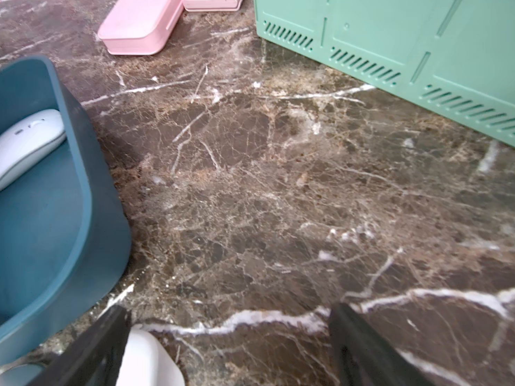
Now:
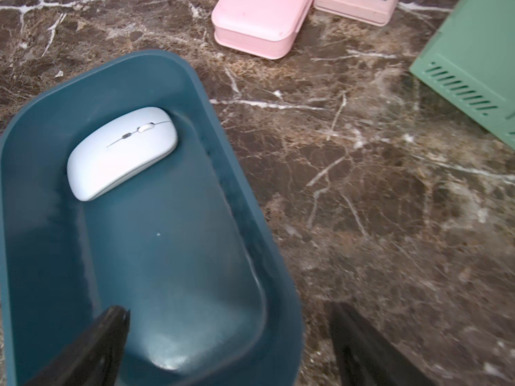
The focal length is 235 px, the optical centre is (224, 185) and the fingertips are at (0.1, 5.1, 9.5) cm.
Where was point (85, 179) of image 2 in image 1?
out of view
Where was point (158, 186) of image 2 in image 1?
[52, 171]
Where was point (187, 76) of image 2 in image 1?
[51, 69]
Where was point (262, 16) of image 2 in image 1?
[132, 22]
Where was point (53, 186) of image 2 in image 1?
out of view
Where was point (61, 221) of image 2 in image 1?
out of view
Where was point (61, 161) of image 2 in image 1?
out of view
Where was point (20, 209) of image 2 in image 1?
out of view
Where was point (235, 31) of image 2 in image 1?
[115, 39]
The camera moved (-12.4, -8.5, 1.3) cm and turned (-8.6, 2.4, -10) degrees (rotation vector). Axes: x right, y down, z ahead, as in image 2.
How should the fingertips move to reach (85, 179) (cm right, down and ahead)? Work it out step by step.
Same point in image 1: out of view, so can't triangulate
Depth by eye ~ 21.0 cm
Right of the camera = (x - centre x) * depth / focal length = (85 - 224) * 21.0 / 235 = -12.4 cm
Down from the camera = (y - centre y) * depth / focal length = (179 - 185) * 21.0 / 235 = -0.5 cm
From the fingertips = (right, down, depth) - fingertips = (-12.4, -0.5, 21.0) - (0.1, 5.1, 9.5) = (-12.5, -5.6, 11.5) cm
Between the fingers? no
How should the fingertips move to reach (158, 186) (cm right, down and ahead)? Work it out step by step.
Same point in image 1: (52, 171)
Lens distortion: small
Corrected for the turn = (52, 171) rotated by (8.6, -2.4, 10) degrees = (39, 101)
Disparity in x = 39 - 158 = -119 px
Pixels from centre = 39 - 224 = -185 px
Depth = (focal length * move right - pixels from centre * move ahead) / disparity = (235 * (-12.4) - (-185) * 1.3) / (-119) = (-2914 - (-240.5)) / (-119) = -2673.5 / (-119) = 22.5 cm
Right of the camera = (x - centre x) * depth / focal length = (158 - 224) * 22.5 / 235 = -6.3 cm
Down from the camera = (y - centre y) * depth / focal length = (186 - 185) * 22.5 / 235 = 0.1 cm
From the fingertips = (right, down, depth) - fingertips = (-6.3, 0.1, 22.5) - (0.1, 5.1, 9.5) = (-6.4, -5.0, 13.0) cm
Between the fingers? no
